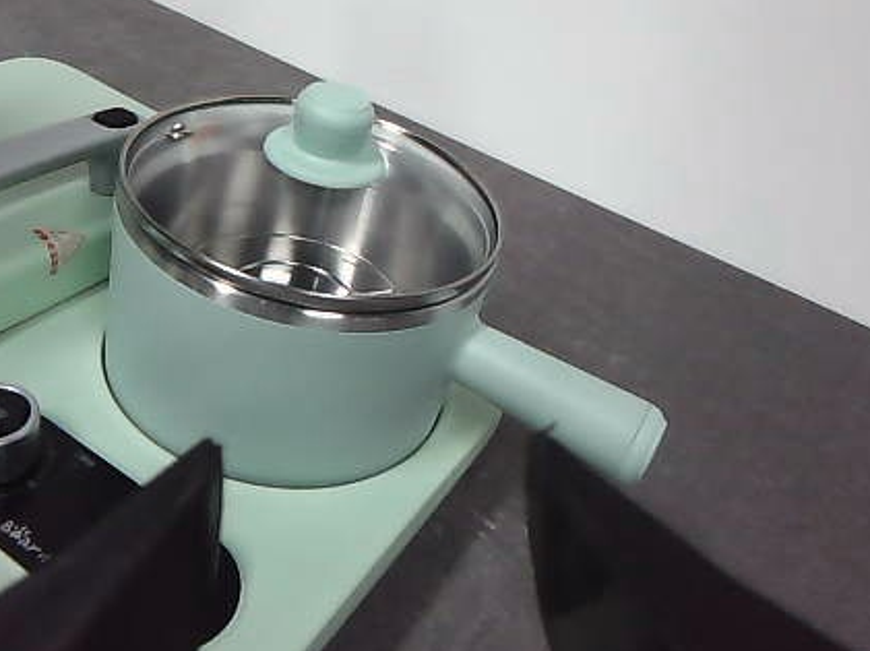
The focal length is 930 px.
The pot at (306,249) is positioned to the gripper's left.
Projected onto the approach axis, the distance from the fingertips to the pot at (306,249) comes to 29.8 centimeters.
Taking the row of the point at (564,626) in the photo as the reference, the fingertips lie above it.
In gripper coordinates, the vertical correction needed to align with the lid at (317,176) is 3.1 centimeters down.
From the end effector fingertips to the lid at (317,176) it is 23.5 centimeters.
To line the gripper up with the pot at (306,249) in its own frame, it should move 3.1 centimeters left and 8.6 centimeters down.
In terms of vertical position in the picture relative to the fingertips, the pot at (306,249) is further up.
